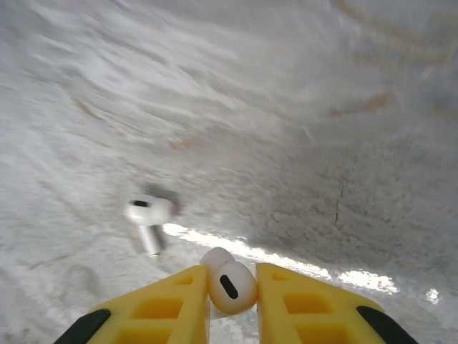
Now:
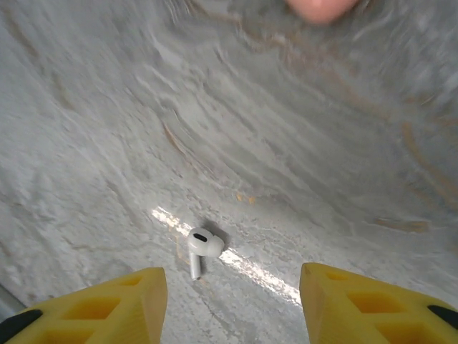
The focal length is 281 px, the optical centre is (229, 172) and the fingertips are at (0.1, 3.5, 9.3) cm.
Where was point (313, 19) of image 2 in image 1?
out of view
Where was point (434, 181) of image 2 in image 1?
[384, 36]
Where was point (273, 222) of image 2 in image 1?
[218, 160]
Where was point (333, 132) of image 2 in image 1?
[250, 26]
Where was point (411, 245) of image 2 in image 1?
[383, 126]
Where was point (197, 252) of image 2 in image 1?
[144, 222]
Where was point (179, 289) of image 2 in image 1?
[145, 275]
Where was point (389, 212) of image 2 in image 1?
[344, 95]
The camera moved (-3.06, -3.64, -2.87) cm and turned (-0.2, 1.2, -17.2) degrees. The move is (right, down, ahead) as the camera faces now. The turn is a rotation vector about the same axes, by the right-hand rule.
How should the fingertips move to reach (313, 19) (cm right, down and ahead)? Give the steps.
In image 1: out of view, so can't triangulate
Estimated depth ~ 13.7 cm
Right of the camera = (x - centre x) * depth / focal length = (313 - 229) * 13.7 / 281 = 4.1 cm
Down from the camera = (y - centre y) * depth / focal length = (19 - 172) * 13.7 / 281 = -7.5 cm
From the fingertips = (right, down, depth) - fingertips = (4.1, -7.5, 13.7) - (0.1, 3.5, 9.3) = (4.0, -11.0, 4.4) cm
Between the fingers? no
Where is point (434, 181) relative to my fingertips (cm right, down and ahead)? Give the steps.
In image 1: (384, 36)
Lens distortion: small
Corrected for the turn = (384, 36) rotated by (0.2, -1.2, 17.2) degrees = (410, 87)
Shift in y = 87 - 181 = -94 px
Pixels from centre = 87 - 172 = -85 px
Depth = (focal length * move down - pixels from centre * move ahead) / shift = (281 * (-3.64) - (-85) * (-2.87)) / (-94) = (-1022.84 - 243.95) / (-94) = -1266.79 / (-94) = 13.5 cm
Right of the camera = (x - centre x) * depth / focal length = (434 - 229) * 13.5 / 281 = 9.8 cm
Down from the camera = (y - centre y) * depth / focal length = (181 - 172) * 13.5 / 281 = 0.4 cm
From the fingertips = (right, down, depth) - fingertips = (9.8, 0.4, 13.5) - (0.1, 3.5, 9.3) = (9.7, -3.1, 4.2) cm
Between the fingers? no
